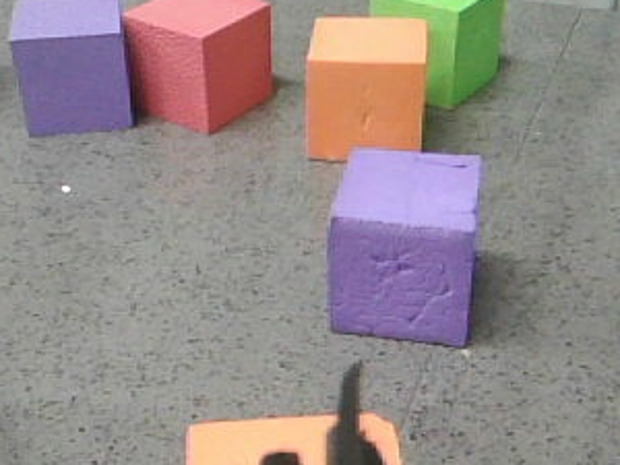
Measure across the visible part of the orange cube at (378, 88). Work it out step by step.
Physical size ≈ 6.1 cm
Endpoints: (306, 88), (424, 88)
Size in the image = 424 - 306 = 118 px
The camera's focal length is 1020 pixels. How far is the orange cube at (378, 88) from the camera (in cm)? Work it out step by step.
Depth = focal length * physical size / size in the image = 1020 * 6.1 / 118 = 52.7 cm
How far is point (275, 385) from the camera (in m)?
0.412
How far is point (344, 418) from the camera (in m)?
0.114
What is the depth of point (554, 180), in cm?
53.9
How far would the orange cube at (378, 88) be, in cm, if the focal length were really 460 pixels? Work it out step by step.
Depth = focal length * physical size / size in the image = 460 * 6.1 / 118 = 23.8 cm
